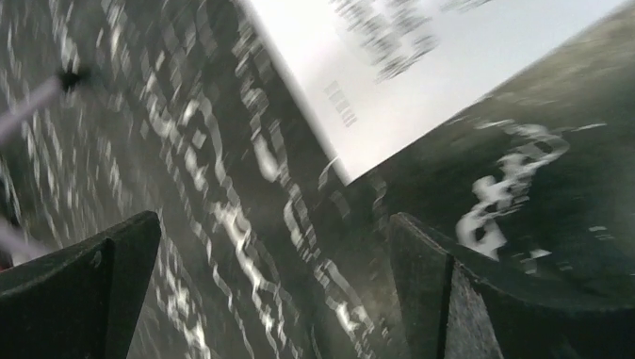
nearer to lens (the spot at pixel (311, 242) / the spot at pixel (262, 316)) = spot at pixel (311, 242)
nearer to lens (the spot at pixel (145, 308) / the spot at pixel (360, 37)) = spot at pixel (360, 37)
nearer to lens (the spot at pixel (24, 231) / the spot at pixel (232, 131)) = spot at pixel (232, 131)
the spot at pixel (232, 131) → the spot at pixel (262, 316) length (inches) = 5
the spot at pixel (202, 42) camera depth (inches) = 10
